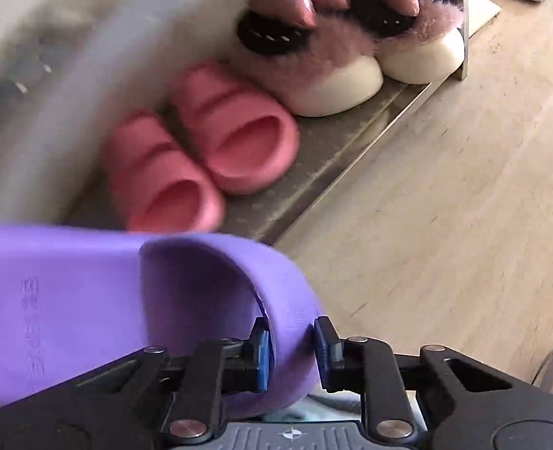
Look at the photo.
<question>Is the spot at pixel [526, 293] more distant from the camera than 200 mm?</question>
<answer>yes</answer>
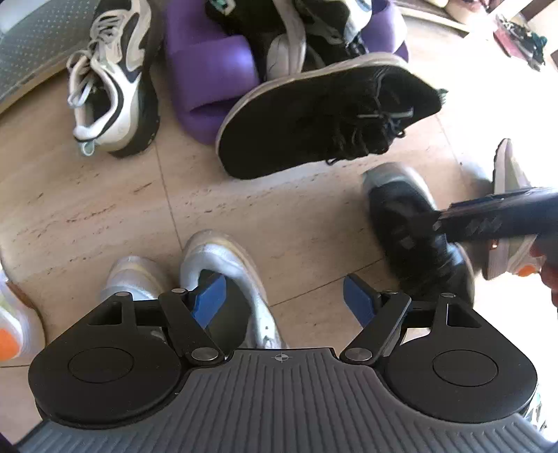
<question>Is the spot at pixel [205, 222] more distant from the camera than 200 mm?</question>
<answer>yes</answer>
